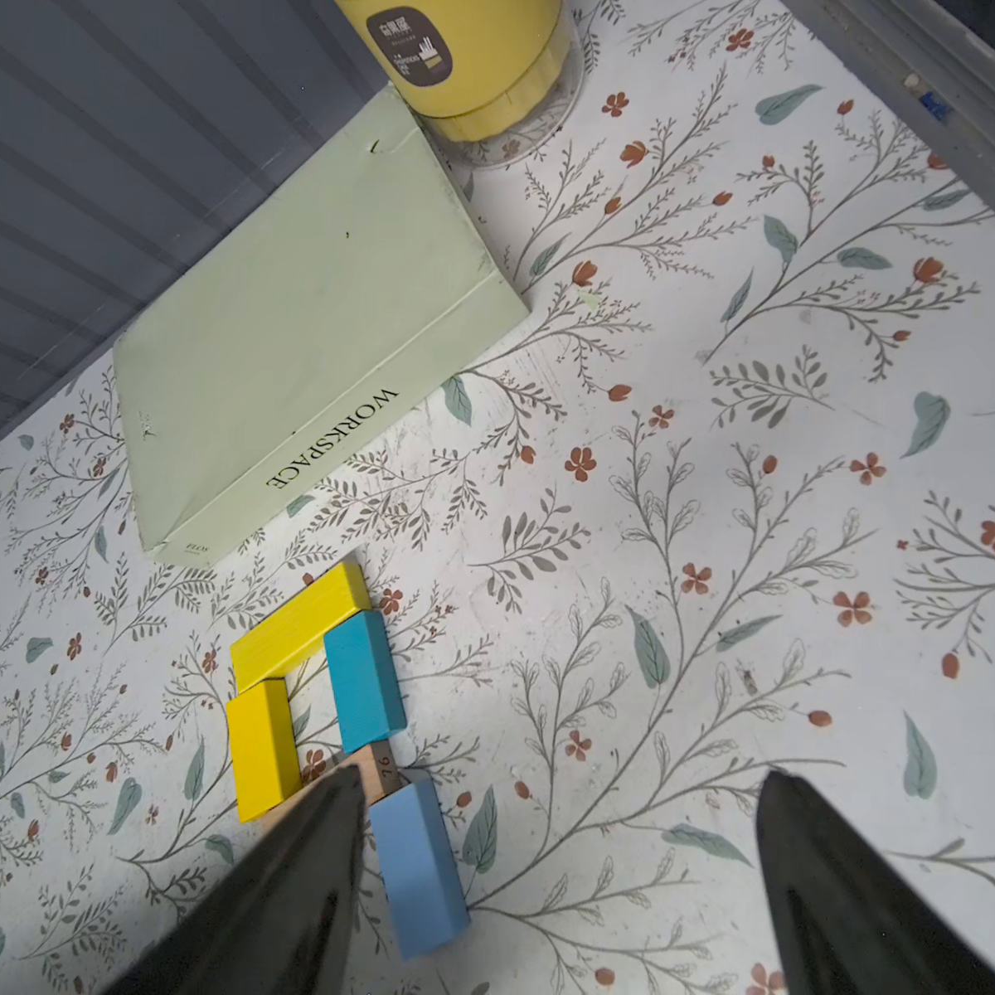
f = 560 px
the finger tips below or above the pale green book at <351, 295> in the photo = below
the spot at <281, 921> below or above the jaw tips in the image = below
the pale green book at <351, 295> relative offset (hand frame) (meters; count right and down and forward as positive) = -0.130, -0.036, 0.277
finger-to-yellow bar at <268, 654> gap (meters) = 0.282
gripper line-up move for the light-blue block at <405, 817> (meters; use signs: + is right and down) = -0.076, 0.155
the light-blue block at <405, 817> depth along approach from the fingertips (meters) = 0.105
